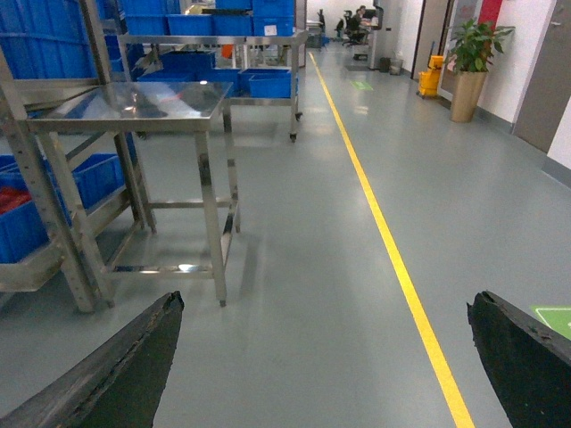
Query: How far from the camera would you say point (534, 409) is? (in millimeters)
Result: 78 mm
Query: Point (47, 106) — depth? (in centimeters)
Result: 118.1 cm
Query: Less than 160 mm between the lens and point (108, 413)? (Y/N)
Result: Y
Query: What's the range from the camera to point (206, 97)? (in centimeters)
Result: 132.0 cm
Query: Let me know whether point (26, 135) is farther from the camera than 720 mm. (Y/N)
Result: Y
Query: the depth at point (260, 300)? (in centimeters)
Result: 150.8 cm
